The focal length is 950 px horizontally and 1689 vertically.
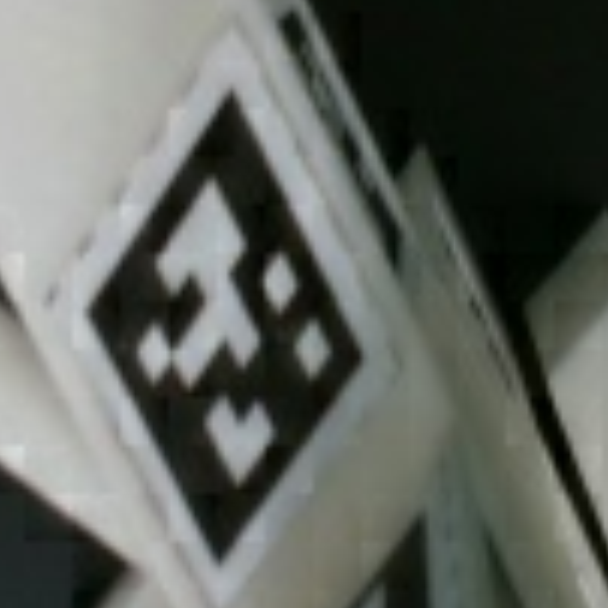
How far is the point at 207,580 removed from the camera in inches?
3.85

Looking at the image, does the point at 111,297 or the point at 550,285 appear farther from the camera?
the point at 550,285

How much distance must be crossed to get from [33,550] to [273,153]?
0.443 feet

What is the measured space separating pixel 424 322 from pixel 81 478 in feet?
0.126

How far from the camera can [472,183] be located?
19.1cm

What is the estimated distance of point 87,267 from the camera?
0.095 m

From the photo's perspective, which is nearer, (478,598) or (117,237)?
(478,598)

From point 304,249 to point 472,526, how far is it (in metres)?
0.024

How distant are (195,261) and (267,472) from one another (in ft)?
0.046

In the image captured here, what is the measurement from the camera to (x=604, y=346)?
0.161 m

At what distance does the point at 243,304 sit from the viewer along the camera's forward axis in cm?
9.4

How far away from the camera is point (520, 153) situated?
18.9 cm

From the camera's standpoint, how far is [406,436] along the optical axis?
0.308ft

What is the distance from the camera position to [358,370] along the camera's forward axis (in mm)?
94

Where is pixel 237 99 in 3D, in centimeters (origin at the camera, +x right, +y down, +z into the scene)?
(-0.6, -1.1, 9.2)

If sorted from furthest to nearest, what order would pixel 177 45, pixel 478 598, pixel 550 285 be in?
1. pixel 550 285
2. pixel 177 45
3. pixel 478 598

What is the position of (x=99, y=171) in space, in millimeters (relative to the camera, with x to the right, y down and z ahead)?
(-20, -7, 94)

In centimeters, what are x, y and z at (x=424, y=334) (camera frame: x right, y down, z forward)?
(1.2, 0.2, 9.5)

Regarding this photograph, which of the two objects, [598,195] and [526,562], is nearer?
[526,562]

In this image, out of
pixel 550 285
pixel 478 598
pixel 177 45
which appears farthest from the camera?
pixel 550 285

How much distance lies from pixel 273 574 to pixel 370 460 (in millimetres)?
12

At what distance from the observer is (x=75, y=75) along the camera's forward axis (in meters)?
0.093
